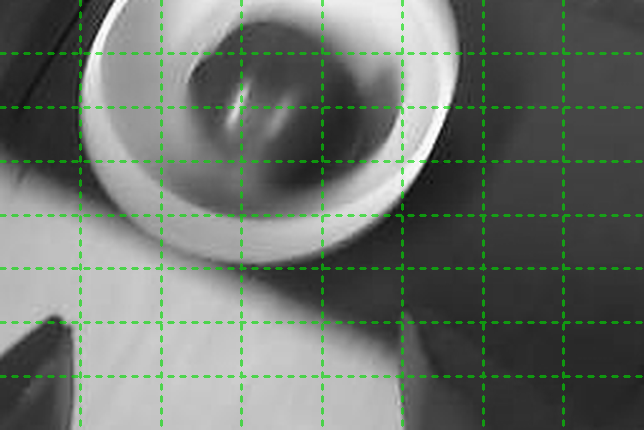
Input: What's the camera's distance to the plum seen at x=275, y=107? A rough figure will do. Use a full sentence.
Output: The camera sees the plum seen at x=275, y=107 at a depth of 36 cm.
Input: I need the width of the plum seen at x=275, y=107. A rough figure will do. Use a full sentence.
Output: A gripper closing on the plum seen at x=275, y=107 needs an opening of about 5 cm.
